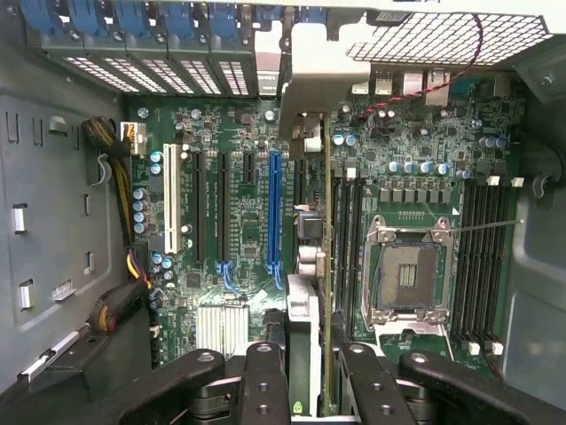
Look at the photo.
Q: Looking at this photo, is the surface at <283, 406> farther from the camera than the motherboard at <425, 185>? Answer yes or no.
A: no
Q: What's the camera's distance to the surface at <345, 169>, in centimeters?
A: 28 centimeters
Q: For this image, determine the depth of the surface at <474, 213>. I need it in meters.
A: 0.29 meters
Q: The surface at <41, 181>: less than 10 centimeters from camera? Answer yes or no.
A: no
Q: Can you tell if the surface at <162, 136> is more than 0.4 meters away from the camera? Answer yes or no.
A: no
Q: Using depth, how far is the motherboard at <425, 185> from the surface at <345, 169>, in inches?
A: 3 inches
